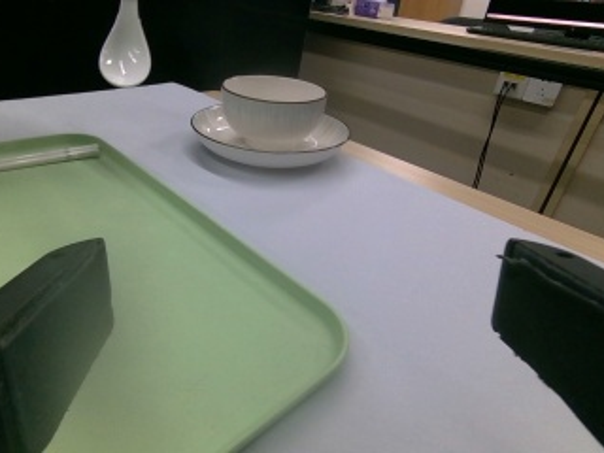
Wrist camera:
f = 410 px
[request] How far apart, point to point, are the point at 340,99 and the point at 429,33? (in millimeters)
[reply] ~459 millimeters
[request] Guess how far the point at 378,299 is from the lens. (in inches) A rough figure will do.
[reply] ~11 inches
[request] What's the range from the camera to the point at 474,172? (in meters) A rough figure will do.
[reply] ~1.52 meters
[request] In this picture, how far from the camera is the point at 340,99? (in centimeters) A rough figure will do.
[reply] ~175 centimeters
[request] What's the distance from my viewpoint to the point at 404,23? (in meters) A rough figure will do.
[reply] ~1.54 meters
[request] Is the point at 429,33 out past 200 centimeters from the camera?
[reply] no
